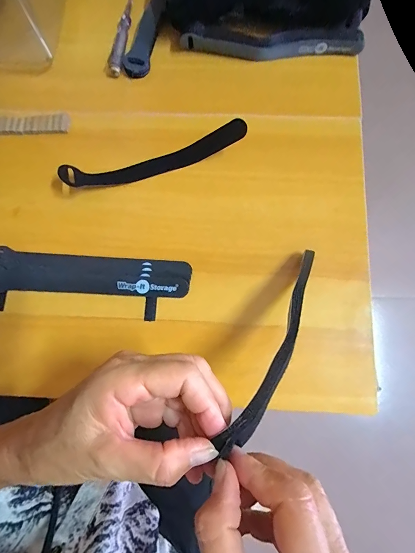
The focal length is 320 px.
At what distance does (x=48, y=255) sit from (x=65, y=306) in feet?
0.182

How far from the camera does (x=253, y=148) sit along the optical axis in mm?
343

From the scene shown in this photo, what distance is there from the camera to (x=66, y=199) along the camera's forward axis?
33.1cm

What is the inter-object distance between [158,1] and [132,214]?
0.846ft

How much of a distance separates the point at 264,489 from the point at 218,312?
166mm

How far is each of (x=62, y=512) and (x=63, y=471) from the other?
13.3cm

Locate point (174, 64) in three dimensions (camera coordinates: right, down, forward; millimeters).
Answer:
(-38, -246, 369)

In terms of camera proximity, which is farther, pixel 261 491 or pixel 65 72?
pixel 65 72

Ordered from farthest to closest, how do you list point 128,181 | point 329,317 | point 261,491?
point 128,181 > point 329,317 > point 261,491

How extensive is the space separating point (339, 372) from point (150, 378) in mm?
197

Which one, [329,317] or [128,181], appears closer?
[329,317]

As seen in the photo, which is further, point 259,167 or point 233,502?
point 259,167

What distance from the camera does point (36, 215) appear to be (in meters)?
0.328

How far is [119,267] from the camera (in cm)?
31.0

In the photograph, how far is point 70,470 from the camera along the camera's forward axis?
17.1cm

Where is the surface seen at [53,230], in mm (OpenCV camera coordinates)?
(-157, -46, 323)

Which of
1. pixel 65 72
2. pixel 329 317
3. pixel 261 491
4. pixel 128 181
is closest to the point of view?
pixel 261 491

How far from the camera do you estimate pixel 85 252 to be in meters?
0.317

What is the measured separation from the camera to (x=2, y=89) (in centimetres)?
36.9

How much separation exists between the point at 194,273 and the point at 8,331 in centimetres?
18.5

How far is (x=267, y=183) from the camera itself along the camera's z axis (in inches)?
13.42

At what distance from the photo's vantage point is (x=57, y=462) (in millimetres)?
172

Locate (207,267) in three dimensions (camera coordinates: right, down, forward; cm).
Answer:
(0.0, -0.9, 31.4)
